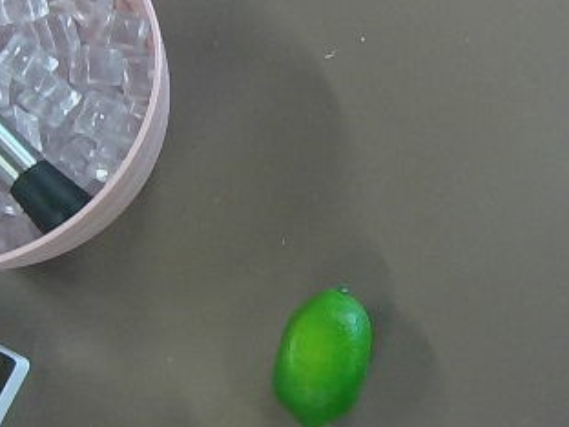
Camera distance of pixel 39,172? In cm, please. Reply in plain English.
From where the picture was taken, pixel 39,172 is about 45.2 cm away.

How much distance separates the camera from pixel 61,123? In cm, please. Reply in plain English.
The distance from the camera to pixel 61,123 comes out to 49.0 cm.

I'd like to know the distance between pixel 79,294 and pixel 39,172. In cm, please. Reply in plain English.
The Euclidean distance from pixel 79,294 to pixel 39,172 measures 9.5 cm.

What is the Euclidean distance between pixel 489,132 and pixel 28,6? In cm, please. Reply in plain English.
The direct distance between pixel 489,132 and pixel 28,6 works out to 28.0 cm.

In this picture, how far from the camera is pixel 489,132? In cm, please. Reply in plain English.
In this image, the depth of pixel 489,132 is roughly 49.6 cm.

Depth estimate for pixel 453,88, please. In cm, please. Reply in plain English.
The camera sees pixel 453,88 at a depth of 50.7 cm.

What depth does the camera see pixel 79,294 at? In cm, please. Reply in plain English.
From the look of it, pixel 79,294 is 51.8 cm from the camera.

